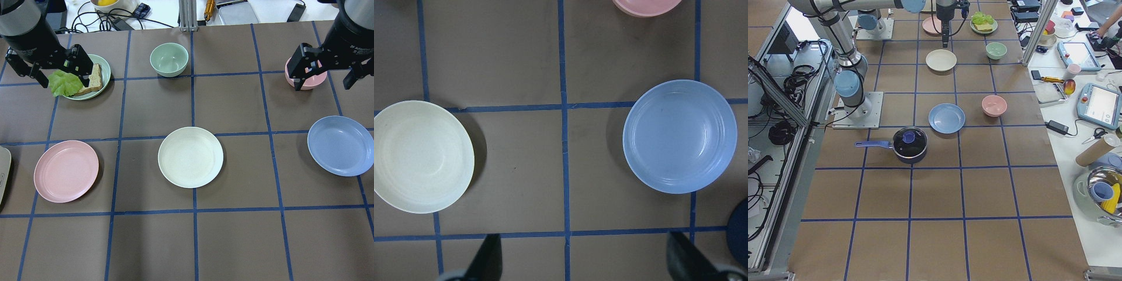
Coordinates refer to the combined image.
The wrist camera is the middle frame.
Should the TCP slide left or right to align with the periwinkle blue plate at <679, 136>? right
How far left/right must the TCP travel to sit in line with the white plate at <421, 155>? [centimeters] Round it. left by 27 centimeters
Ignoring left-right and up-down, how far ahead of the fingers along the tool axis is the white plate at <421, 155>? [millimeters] roughly 337 millimeters
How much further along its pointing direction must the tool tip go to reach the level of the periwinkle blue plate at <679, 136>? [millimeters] roughly 340 millimeters
